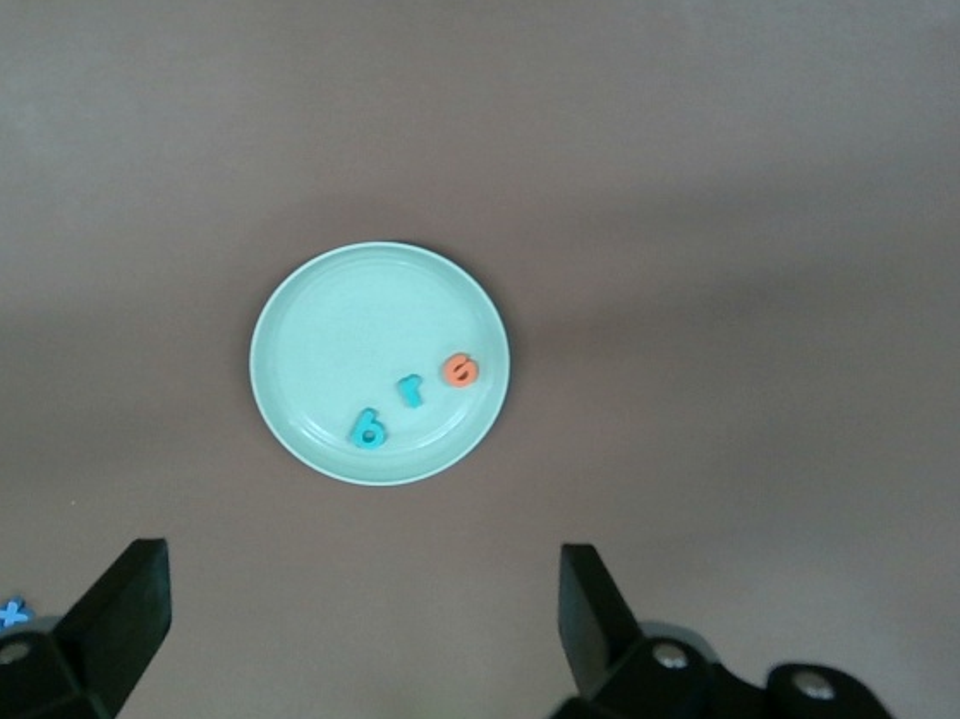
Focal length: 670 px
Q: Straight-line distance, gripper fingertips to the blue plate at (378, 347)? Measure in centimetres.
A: 36.6 centimetres.
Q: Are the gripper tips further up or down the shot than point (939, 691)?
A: Up.
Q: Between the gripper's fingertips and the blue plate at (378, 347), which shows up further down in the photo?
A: The gripper's fingertips.
